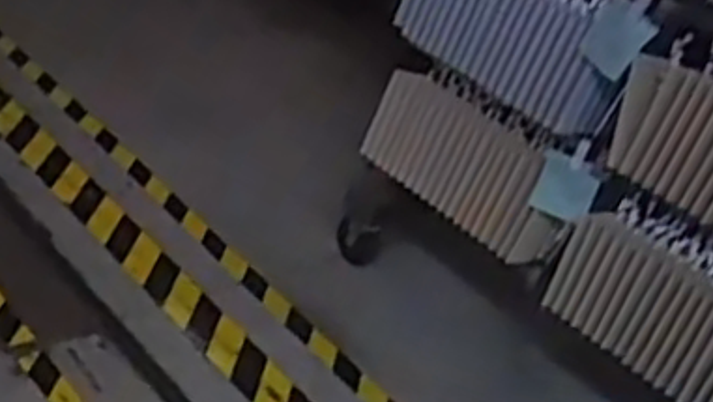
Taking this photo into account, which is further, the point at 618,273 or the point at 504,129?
the point at 504,129

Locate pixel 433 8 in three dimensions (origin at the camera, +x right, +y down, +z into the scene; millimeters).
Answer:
(105, -266, 1604)

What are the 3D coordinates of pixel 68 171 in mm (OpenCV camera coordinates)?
(-531, -54, 2056)

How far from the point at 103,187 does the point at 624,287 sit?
998 millimetres

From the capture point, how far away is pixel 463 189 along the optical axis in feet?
5.575

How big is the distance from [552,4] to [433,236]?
0.435 m

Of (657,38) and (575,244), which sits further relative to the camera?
(575,244)

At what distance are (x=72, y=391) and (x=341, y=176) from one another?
66.8 cm

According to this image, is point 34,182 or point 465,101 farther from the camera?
point 34,182

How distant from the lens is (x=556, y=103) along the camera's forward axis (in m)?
1.541

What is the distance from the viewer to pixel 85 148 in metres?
2.113

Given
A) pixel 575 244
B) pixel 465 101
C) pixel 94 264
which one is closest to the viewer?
pixel 575 244

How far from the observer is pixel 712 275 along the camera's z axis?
4.746 feet

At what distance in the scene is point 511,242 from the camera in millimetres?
1636

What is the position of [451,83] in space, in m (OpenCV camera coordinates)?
(0.140, -0.172, 1.698)

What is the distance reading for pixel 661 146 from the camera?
1.453m

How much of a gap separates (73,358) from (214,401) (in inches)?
8.90

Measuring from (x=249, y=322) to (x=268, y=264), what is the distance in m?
0.430

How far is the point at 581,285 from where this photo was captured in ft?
5.041

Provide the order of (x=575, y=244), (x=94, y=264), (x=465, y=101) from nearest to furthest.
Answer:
(x=575, y=244), (x=465, y=101), (x=94, y=264)

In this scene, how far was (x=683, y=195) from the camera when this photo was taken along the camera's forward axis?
1.432 meters

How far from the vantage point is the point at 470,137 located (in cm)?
169.7

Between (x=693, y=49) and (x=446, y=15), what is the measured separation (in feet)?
1.184
